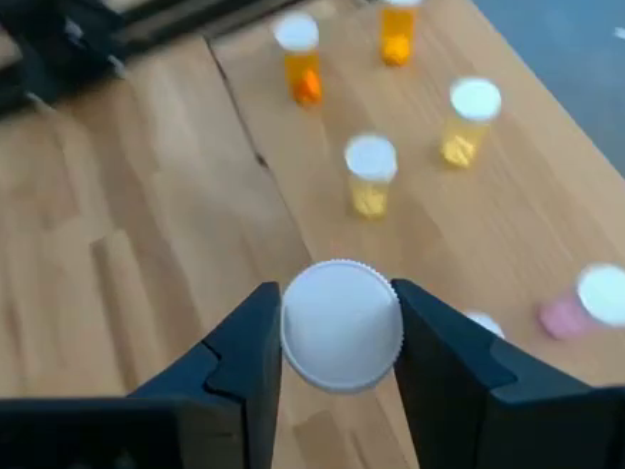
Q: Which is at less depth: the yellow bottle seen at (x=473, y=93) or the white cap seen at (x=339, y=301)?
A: The white cap, I think.
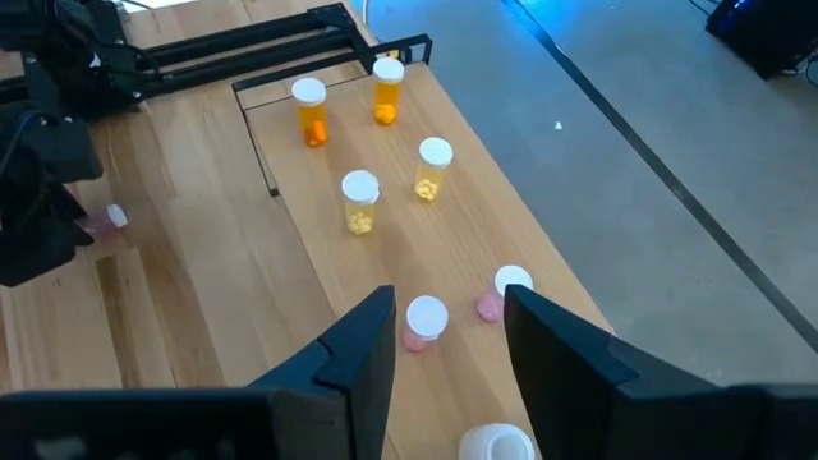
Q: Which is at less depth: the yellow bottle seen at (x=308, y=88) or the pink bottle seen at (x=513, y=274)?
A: The pink bottle, I think.
